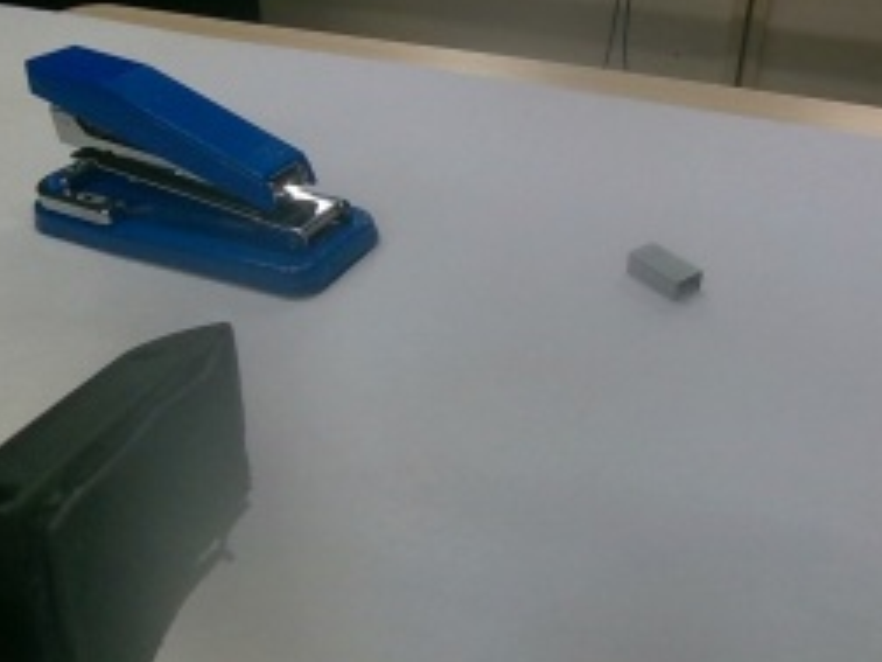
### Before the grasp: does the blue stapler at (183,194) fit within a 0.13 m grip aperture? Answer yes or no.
yes

